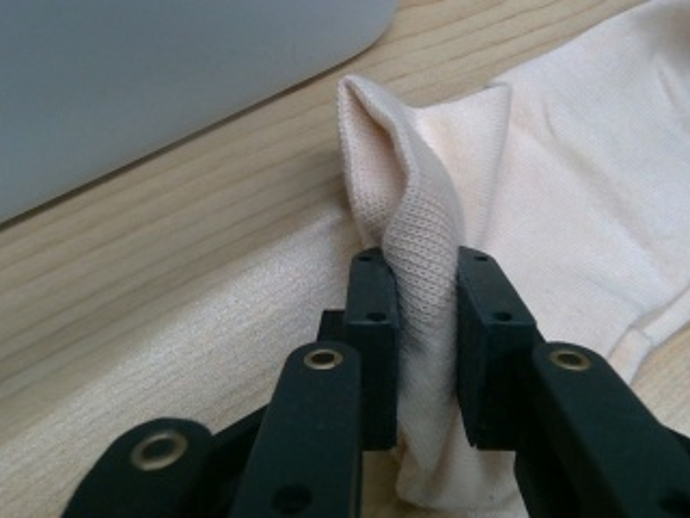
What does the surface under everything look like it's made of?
Light wood or wood-look laminate
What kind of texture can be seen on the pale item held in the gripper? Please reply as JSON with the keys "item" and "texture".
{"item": "pale item in the gripper", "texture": "fine ribbed knit"}
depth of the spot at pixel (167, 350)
10.7 cm
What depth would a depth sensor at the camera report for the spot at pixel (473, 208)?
10.8 cm
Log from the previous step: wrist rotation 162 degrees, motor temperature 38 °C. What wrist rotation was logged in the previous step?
The logged wrist rotation was 162 degrees.
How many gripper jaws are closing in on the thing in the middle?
There are two gripper jaws.
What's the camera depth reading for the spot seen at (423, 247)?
8.8 cm
